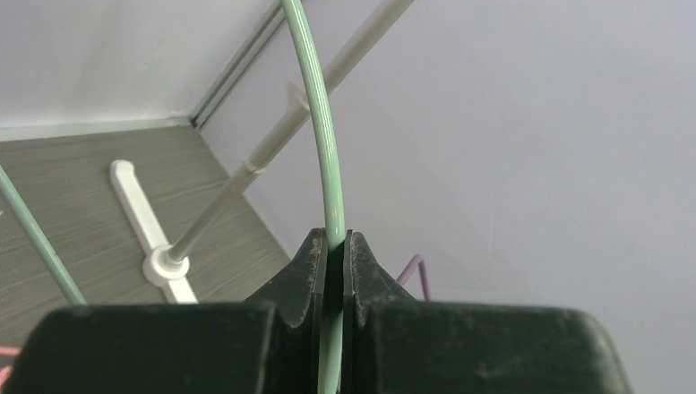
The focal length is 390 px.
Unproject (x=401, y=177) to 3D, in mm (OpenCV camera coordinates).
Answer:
(96, -35, 701)

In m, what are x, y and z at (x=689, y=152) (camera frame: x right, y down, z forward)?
(0.468, -0.061, 0.539)

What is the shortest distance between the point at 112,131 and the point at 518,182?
2.248 feet

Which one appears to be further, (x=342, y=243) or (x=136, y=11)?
(x=136, y=11)

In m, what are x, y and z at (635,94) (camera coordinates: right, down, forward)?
(0.404, -0.144, 0.548)

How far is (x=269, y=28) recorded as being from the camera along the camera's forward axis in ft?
2.38

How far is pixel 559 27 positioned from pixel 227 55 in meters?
0.57

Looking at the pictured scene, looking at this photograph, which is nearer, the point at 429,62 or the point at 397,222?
the point at 429,62

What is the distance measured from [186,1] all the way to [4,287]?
442 millimetres

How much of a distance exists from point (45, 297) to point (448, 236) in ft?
1.93

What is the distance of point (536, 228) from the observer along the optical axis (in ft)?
2.07

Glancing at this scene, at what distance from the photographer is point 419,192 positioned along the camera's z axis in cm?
69.3

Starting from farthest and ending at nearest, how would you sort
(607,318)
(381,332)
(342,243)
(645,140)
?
1. (607,318)
2. (645,140)
3. (342,243)
4. (381,332)

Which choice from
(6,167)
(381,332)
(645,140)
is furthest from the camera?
(645,140)

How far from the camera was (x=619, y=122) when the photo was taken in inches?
22.10

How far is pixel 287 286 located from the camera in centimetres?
8.8

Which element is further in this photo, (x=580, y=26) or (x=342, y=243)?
(x=580, y=26)

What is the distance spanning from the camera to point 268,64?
2.490ft

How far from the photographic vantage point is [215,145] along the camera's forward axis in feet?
2.70

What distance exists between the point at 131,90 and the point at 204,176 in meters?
0.20

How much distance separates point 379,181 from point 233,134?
0.34 metres

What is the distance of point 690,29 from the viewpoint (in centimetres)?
51.3

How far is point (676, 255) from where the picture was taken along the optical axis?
0.57 metres
